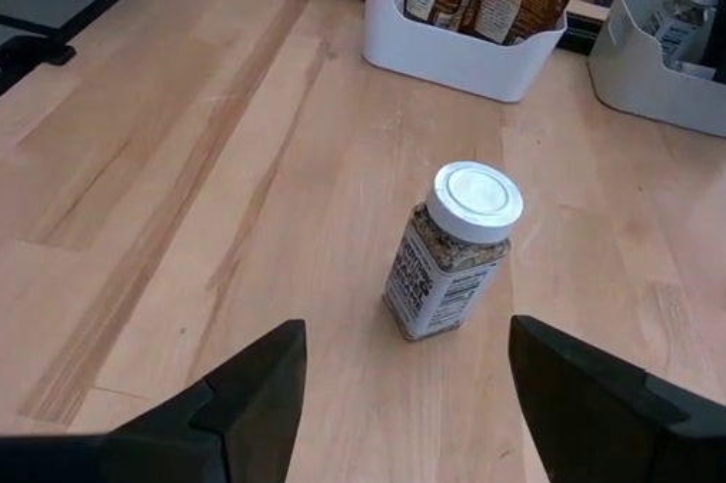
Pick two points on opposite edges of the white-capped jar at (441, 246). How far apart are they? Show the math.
Actual size ≈ 5.2 cm
Endpoints: (408, 225), (489, 278)
Apparent size = √((489 − 408)² + (278 − 225)²) = 97 px
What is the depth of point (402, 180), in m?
0.380
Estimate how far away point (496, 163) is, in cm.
41.6
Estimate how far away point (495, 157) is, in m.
0.420
